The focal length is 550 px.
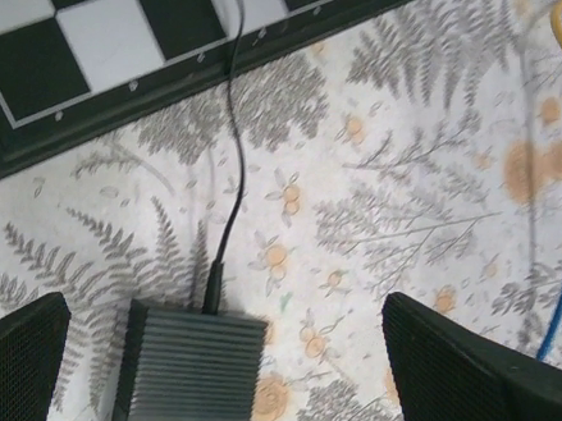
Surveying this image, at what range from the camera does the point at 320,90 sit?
1.087ft

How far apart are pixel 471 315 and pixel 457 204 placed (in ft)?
0.255

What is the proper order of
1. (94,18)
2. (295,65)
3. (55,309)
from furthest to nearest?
1. (295,65)
2. (94,18)
3. (55,309)

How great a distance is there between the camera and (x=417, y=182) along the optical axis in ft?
1.202

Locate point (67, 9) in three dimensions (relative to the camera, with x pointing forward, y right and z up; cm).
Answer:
(22.5, -8.9, 8.4)

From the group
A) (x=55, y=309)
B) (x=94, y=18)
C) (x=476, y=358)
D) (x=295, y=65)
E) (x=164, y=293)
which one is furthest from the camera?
(x=295, y=65)

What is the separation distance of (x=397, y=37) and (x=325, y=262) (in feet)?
0.499

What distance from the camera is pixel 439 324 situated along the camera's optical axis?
0.119 m

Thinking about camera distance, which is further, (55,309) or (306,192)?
(306,192)

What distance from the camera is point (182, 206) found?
0.287 m

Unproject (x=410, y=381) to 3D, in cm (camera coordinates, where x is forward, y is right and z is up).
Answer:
(12.8, 2.9, -4.0)

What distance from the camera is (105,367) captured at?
0.265 meters

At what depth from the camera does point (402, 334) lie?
0.135 metres

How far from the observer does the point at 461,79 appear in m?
0.388

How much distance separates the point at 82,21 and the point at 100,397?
177mm

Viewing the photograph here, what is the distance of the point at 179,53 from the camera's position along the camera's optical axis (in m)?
0.249

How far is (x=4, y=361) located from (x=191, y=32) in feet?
0.614

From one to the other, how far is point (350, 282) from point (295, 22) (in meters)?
0.154

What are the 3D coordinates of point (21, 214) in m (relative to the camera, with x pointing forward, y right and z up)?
(0.248, -0.122, -0.002)

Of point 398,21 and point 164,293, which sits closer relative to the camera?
point 164,293

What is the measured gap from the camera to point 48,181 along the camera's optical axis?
25.4 cm

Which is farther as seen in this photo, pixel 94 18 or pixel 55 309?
pixel 94 18

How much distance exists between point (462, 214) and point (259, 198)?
156mm
